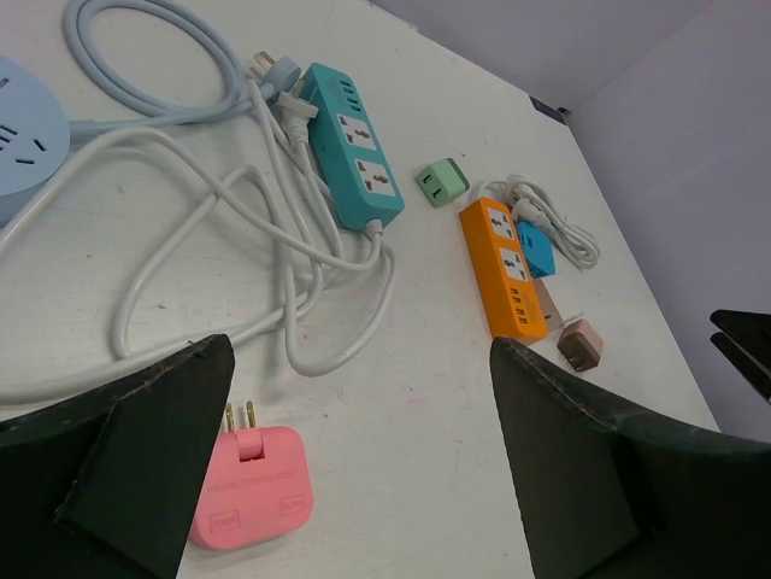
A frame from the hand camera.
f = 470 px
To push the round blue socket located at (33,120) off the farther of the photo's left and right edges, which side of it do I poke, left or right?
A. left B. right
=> A.
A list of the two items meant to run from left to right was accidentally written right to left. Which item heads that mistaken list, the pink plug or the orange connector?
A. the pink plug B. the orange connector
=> B.
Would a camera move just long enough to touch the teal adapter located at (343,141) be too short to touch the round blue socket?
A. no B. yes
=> A.
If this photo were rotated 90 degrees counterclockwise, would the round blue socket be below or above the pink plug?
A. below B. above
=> A.
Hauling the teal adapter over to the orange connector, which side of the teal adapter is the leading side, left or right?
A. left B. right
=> B.
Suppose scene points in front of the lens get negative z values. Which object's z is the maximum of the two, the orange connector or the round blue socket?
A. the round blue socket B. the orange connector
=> A.
